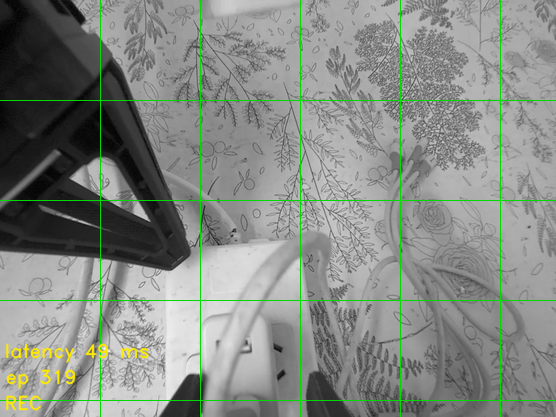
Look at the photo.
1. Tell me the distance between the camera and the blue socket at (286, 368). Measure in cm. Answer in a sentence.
It's about 14.0 centimeters away.
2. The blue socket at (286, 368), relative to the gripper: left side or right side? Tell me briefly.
Right, I think.
